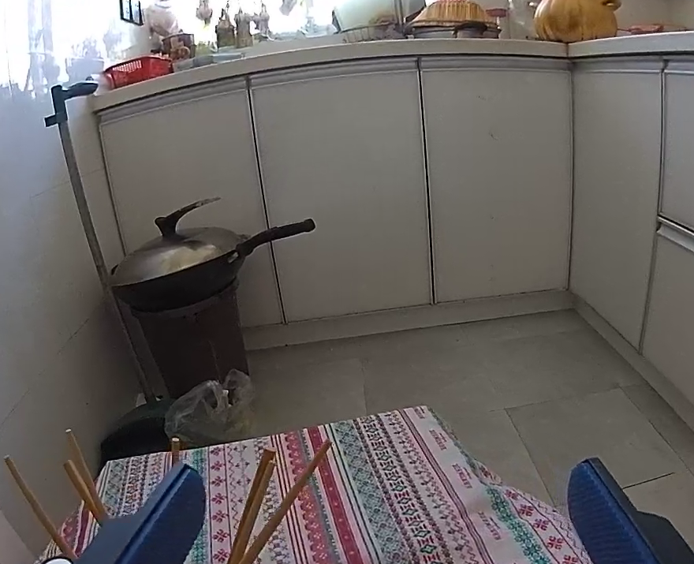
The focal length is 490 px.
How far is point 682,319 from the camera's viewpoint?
2.580 feet

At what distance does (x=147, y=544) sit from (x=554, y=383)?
3.666 feet

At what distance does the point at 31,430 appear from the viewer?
695mm

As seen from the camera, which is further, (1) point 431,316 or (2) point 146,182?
(1) point 431,316

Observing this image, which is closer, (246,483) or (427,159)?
(246,483)

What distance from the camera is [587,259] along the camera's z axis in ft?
3.897

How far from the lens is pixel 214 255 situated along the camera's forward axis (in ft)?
3.123

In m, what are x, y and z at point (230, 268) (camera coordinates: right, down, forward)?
(-0.242, -0.031, 0.997)

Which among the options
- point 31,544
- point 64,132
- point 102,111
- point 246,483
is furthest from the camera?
point 102,111

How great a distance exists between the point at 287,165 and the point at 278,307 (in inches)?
14.94

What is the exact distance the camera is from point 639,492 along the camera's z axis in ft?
2.291

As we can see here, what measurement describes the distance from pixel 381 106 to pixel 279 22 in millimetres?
753

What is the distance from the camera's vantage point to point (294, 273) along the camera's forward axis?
49.84 inches

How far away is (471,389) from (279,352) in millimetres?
550

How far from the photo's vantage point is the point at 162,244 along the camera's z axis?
0.991 m

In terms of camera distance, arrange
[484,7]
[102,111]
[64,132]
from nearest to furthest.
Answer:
[64,132] → [102,111] → [484,7]

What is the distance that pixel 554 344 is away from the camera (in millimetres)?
1206

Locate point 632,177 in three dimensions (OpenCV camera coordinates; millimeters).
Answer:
(612, -244, 911)

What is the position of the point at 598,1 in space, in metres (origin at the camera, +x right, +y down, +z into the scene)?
(0.603, -0.732, 0.957)

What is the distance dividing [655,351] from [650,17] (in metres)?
1.127

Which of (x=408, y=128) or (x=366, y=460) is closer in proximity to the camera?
(x=366, y=460)

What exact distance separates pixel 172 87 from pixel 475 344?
3.354ft

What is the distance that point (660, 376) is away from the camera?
0.915 metres
